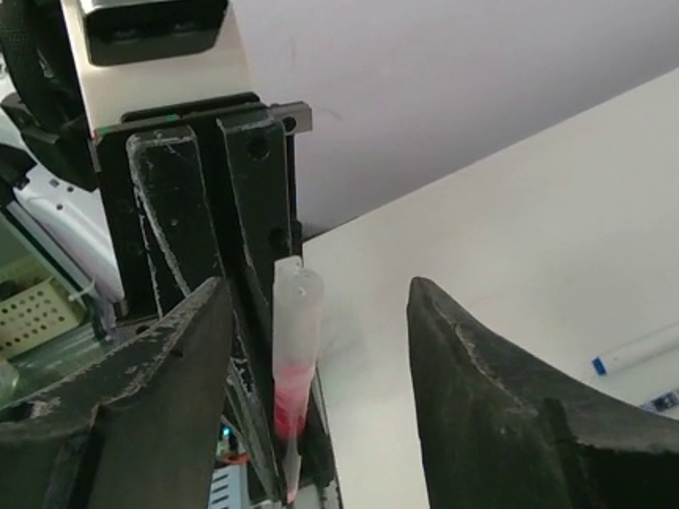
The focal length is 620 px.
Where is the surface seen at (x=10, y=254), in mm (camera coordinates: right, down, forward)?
(-529, 0, 974)

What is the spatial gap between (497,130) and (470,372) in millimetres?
789

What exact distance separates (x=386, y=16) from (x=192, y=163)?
0.59 m

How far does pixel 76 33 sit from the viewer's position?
7.55 inches

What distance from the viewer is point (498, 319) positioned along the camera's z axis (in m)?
0.59

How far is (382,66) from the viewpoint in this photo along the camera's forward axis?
2.479 ft

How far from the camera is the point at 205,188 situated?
0.20 metres

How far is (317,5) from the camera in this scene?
701mm

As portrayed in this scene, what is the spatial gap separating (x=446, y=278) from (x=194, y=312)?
21.87 inches

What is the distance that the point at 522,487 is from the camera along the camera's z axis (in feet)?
0.21

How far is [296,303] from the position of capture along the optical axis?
139 millimetres

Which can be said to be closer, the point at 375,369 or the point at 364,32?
the point at 375,369

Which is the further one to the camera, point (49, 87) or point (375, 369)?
point (375, 369)

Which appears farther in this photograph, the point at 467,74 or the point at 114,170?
the point at 467,74

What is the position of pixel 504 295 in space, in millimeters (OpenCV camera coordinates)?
(160, 39, 604)

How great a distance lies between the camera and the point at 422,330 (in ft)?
0.41

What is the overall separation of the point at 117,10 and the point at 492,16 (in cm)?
66.9

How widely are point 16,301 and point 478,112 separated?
67.3 centimetres

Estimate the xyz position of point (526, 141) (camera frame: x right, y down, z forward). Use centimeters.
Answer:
(23.4, -14.2, 76.7)

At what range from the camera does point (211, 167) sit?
209 mm

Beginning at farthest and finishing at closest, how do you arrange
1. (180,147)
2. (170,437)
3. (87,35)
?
1. (180,147)
2. (87,35)
3. (170,437)

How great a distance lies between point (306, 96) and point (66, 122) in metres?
0.50

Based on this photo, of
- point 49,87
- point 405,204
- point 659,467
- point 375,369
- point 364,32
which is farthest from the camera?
point 405,204
